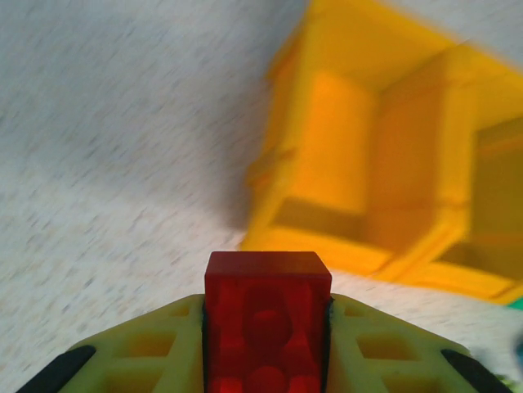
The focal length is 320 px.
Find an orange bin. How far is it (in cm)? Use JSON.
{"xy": [360, 164], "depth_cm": 27.7}
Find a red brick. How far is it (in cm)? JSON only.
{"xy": [267, 319], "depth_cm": 7.6}
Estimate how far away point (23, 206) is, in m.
0.192
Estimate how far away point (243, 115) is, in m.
0.248
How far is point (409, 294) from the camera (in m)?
0.276
